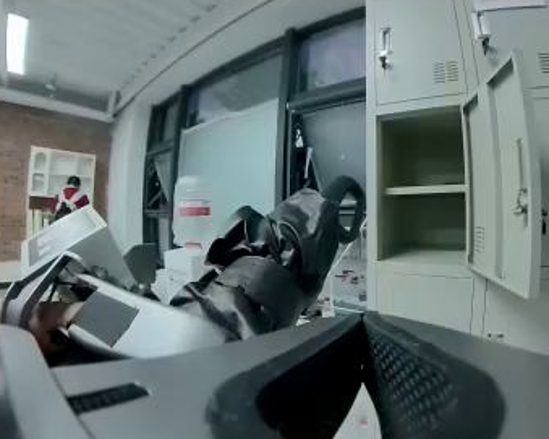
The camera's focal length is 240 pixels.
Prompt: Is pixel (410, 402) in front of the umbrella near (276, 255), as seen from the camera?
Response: Yes

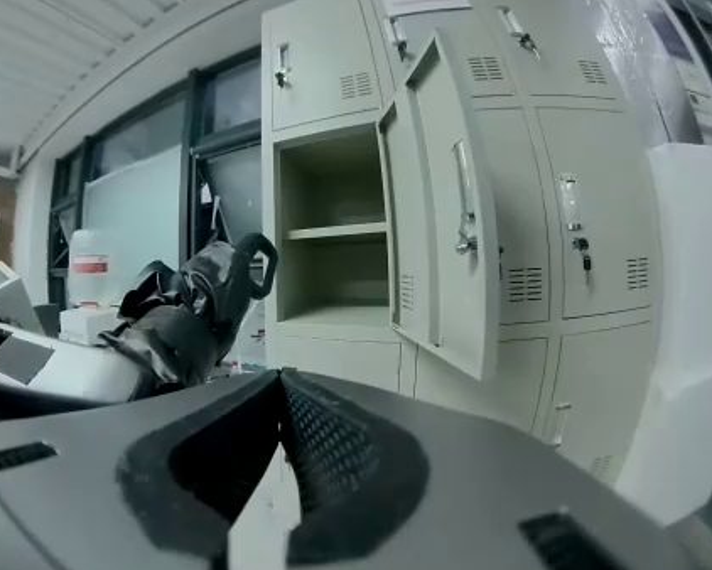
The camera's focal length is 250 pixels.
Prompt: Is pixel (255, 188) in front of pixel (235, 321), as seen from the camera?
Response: No

